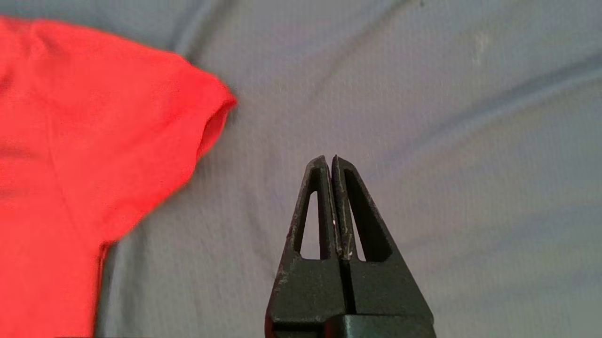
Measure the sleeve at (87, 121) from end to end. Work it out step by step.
Physical size ≈ 13.7 cm
Edges: (31, 89), (187, 179)
Apparent size = √((187 − 31)² + (179 − 89)²) = 180 px
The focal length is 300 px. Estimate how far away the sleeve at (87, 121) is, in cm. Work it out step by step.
Depth = focal length × physical size / apparent size = 300 × 13.7 / 180 = 22.8 cm
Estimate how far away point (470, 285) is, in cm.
26.2
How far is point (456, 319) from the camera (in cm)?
25.9
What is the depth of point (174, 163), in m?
0.224
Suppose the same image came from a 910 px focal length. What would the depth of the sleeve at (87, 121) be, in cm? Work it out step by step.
Depth = focal length × physical size / apparent size = 910 × 13.7 / 180 = 69.3 cm
